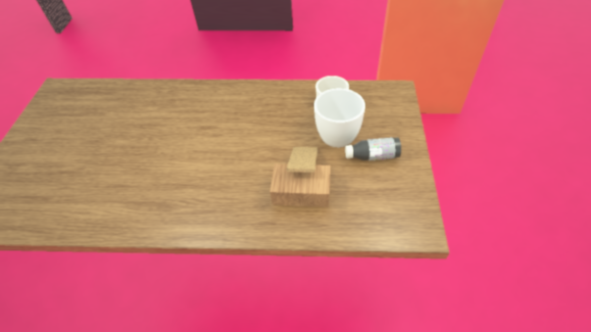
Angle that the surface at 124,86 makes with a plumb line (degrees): 90
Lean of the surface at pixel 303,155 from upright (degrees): 61
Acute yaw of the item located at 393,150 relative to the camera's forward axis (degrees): 89
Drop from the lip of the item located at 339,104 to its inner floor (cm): 9.6
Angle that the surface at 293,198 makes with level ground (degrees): 90
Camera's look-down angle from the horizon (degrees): 49
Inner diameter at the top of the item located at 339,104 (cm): 11.5
